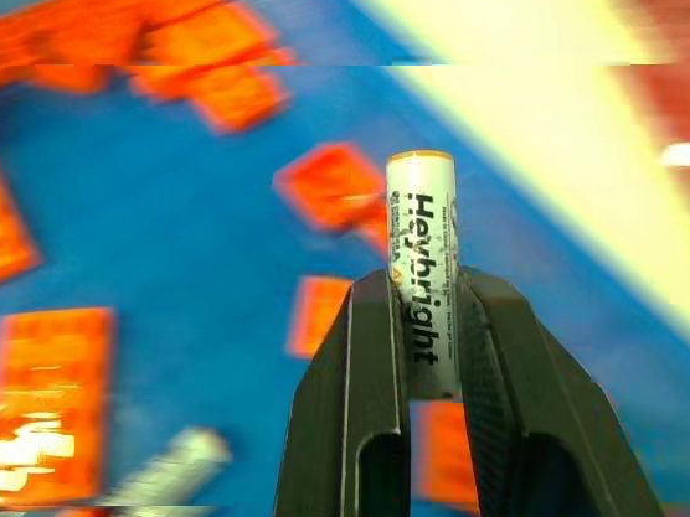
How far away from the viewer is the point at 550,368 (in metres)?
0.07

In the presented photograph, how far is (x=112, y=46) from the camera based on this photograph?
0.23m

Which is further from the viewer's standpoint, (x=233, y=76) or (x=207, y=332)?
(x=233, y=76)

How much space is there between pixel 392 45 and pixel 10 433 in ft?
0.82

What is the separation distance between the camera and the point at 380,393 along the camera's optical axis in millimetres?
63

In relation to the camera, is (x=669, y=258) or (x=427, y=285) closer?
(x=427, y=285)

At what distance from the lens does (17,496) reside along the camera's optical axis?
15.0cm

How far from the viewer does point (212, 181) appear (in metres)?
0.21

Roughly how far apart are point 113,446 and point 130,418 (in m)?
0.01

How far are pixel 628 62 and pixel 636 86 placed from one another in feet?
0.06

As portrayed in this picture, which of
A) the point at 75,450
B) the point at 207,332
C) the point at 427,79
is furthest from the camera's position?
the point at 427,79

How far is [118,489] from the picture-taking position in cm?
15.8

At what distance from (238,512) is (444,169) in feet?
0.43

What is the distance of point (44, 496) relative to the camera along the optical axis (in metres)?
0.15

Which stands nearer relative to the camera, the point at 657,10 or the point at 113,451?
the point at 113,451

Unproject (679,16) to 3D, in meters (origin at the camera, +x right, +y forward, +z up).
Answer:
(0.205, 0.292, 0.149)

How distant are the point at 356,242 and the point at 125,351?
0.326ft

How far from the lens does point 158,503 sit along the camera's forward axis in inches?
6.18

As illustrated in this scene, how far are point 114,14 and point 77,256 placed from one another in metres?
0.12

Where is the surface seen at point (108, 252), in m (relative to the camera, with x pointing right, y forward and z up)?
(-0.095, 0.197, 0.003)

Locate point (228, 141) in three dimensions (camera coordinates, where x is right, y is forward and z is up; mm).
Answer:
(-53, 224, 54)

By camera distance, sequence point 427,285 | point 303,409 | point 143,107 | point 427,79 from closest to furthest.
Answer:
point 303,409, point 427,285, point 143,107, point 427,79

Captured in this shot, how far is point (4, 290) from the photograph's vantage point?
0.604 feet
